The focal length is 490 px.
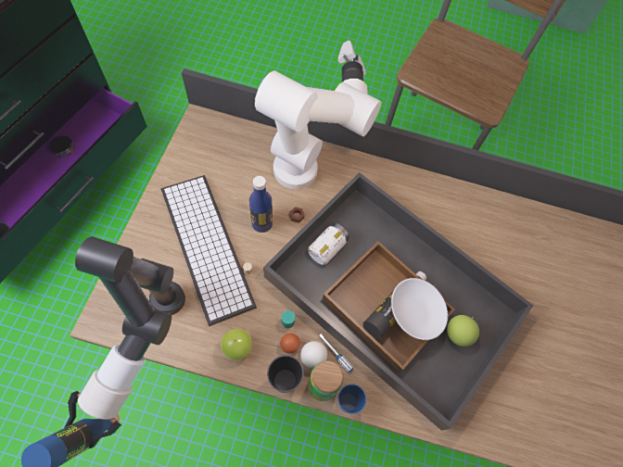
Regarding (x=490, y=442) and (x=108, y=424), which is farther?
(x=490, y=442)

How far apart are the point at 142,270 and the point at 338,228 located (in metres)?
0.546

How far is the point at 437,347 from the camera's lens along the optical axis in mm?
1283

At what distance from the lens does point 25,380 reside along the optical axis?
5.819 feet

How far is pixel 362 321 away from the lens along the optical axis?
1.298 meters

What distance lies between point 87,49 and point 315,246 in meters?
1.135

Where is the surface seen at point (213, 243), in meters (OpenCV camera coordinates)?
(-0.267, 0.027, 1.362)

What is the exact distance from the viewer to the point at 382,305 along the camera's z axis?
1.257 m

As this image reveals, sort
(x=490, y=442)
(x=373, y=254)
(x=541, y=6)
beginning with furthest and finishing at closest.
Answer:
1. (x=541, y=6)
2. (x=373, y=254)
3. (x=490, y=442)

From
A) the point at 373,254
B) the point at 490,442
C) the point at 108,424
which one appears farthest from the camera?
the point at 373,254

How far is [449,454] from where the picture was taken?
173.9 centimetres

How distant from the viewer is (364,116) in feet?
3.963

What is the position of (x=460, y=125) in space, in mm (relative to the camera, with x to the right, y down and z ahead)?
(735, -532, 2382)

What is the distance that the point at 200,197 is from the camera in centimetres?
141.6

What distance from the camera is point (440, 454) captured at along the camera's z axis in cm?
173.8

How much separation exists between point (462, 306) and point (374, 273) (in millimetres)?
258

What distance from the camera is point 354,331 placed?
50.75 inches

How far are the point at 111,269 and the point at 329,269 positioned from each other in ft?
2.107

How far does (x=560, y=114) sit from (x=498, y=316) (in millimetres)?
1597

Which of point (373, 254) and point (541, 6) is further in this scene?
point (541, 6)

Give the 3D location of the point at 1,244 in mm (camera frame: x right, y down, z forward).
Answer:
(-1011, 35, 1649)

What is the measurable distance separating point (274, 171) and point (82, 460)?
46.11 inches
